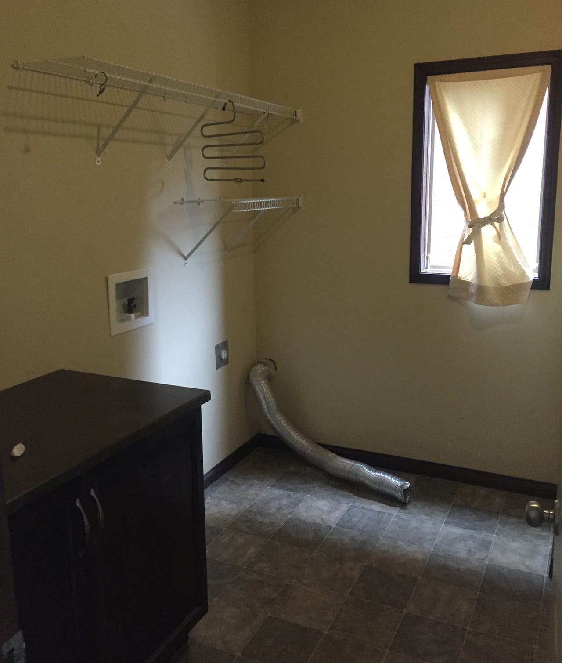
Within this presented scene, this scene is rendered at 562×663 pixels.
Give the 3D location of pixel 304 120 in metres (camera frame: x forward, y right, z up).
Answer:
(3.21, 0.12, 1.06)

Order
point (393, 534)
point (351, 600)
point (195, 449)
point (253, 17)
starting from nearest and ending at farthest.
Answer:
point (195, 449), point (351, 600), point (393, 534), point (253, 17)

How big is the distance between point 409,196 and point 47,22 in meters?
1.73

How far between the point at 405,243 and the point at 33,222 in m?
1.75

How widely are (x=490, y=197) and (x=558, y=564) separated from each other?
199cm

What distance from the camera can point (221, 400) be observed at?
3.28m

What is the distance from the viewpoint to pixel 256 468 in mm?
3404

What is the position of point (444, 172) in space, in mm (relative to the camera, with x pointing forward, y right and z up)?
(3008, 766, 748)

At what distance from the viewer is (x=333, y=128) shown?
10.3 ft

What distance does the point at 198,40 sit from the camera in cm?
282

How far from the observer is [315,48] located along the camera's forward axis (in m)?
3.12

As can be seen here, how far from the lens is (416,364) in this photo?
3195 mm

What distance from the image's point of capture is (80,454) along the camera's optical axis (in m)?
1.49

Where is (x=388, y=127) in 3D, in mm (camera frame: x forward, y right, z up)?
(3031, 510, 964)

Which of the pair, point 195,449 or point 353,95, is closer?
point 195,449

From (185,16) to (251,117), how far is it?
2.13 feet

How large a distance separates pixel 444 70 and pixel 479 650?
2.33 meters

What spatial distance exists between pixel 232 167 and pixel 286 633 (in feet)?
6.78

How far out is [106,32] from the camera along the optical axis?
7.45 ft

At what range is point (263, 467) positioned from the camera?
3410 mm

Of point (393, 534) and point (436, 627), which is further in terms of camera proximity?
point (393, 534)

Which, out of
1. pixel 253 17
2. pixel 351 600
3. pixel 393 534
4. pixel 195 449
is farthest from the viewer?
pixel 253 17

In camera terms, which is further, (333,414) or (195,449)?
(333,414)
